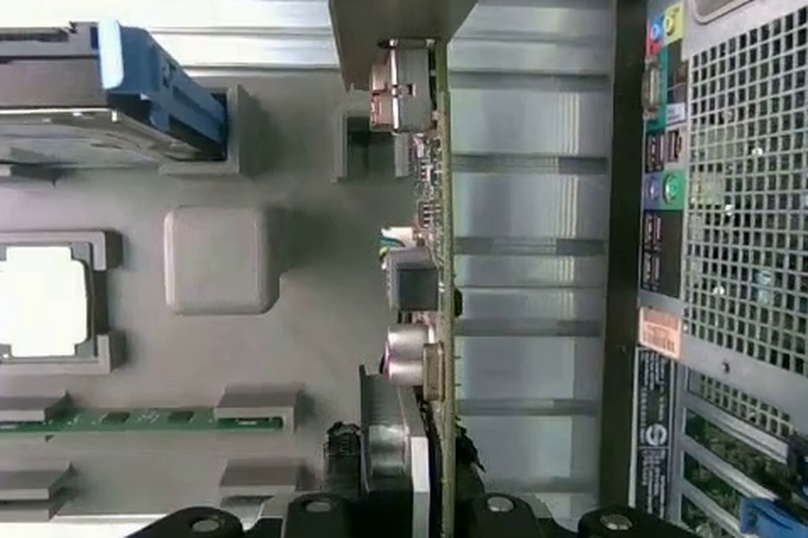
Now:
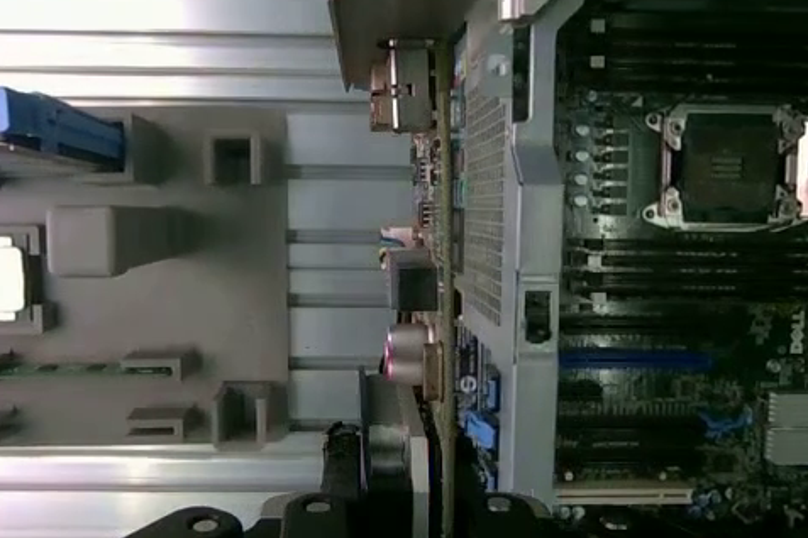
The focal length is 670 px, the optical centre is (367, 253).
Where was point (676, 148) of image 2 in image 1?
out of view
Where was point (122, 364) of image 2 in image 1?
[216, 413]
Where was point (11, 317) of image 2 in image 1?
[69, 351]
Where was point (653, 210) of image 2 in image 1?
out of view
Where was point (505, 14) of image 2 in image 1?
out of view
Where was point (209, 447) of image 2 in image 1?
hidden
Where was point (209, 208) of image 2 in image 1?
[323, 209]
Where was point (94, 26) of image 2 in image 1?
out of view
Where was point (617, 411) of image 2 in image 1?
out of view
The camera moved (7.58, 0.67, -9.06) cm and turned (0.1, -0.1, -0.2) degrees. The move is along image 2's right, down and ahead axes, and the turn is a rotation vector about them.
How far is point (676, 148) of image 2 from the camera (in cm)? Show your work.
Match in image 1: out of view, so can't triangulate
Estimated depth ≈ 39.5 cm
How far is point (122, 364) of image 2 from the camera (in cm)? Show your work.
Match in image 1: (216, 413)
Lens distortion: small
With the camera's turn undone = (216, 413) rotated by (-0.1, 0.1, 0.2) degrees = (217, 414)
Disparity in x = 217 - 122 = 95 px
Pixels from centre = 217 - 367 = -150 px
Depth = (focal length · move right - pixels from centre · move ahead) / disparity = (670 · 7.58 - (-150) · (-9.06)) / 95 = (5078.6 - 1359) / 95 = 3719.6 / 95 = 39.2 cm
